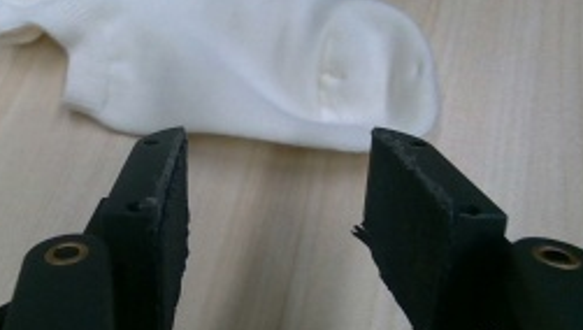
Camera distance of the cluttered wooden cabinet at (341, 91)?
There isn't a cluttered wooden cabinet in this view.
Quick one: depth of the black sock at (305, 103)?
I can't answer that: there isn't a black sock in the photo.
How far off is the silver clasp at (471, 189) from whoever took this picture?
I don't see any silver clasp in this image.
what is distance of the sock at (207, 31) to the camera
174 millimetres
